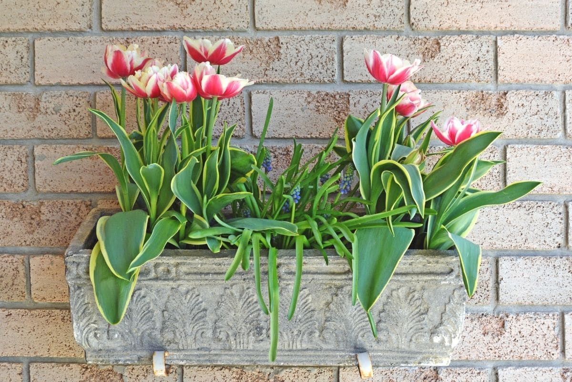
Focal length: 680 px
Input: Longest visible extent of the beige brick at pixel column 431, row 55, in cm?
Output: approx. 24.7 centimetres
Input: To grasp the green tulip leaf at pixel column 109, row 288, what opening width is needed, in cm?
Output: approx. 6.1 centimetres
Input: hmm, the cluster of tulips at pixel column 170, row 75 or the flower arrangement in planter at pixel column 285, row 206, which one is actually larger
Output: the flower arrangement in planter
